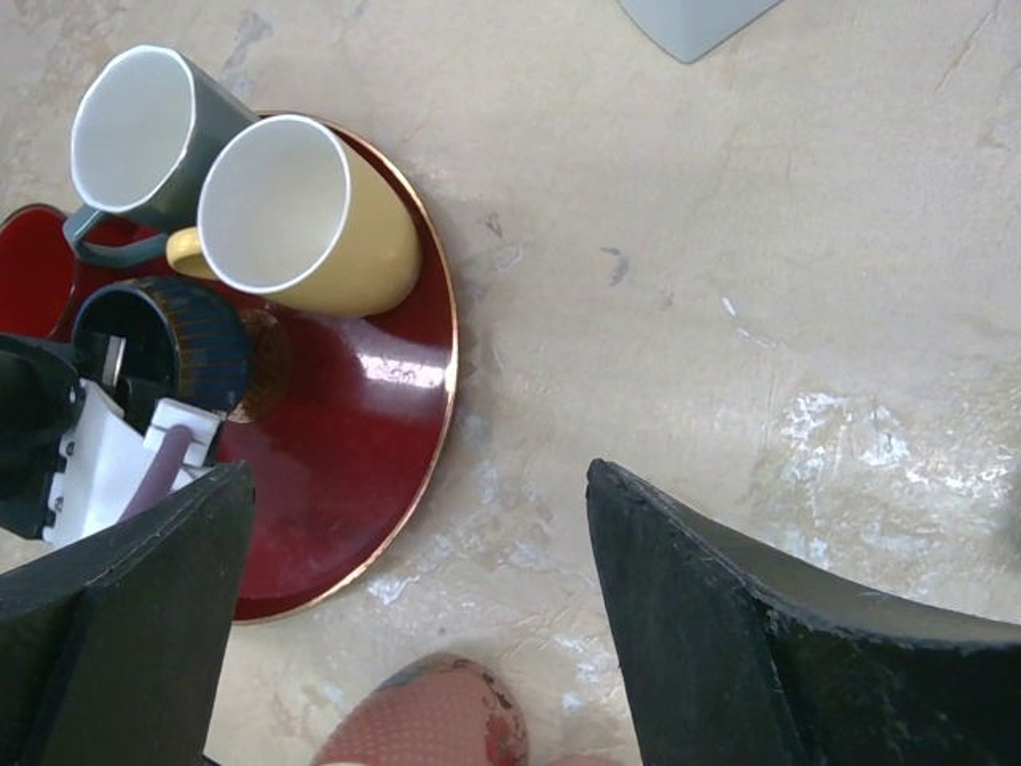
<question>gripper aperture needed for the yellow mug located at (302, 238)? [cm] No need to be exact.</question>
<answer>8 cm</answer>
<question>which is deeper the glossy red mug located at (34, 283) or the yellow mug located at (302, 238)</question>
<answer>the glossy red mug</answer>
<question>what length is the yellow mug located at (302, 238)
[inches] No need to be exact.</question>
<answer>4 in</answer>
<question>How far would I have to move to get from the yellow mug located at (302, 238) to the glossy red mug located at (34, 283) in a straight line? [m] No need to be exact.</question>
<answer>0.18 m</answer>
